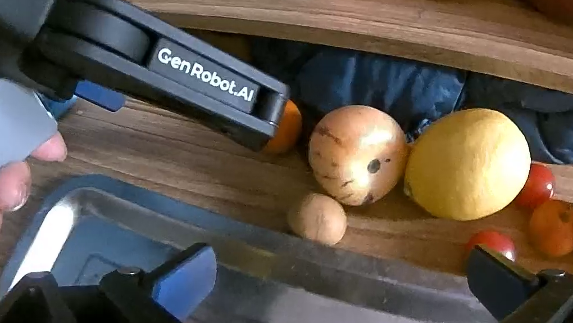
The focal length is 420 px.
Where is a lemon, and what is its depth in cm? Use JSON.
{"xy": [467, 162], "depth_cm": 18.5}
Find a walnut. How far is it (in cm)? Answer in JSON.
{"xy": [317, 216], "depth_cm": 20.0}
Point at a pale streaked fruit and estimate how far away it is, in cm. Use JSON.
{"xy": [358, 155], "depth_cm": 19.5}
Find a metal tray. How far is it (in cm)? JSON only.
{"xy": [247, 239], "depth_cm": 19.8}
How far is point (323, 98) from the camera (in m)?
0.235
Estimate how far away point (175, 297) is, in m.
0.098
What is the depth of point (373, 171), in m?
0.201
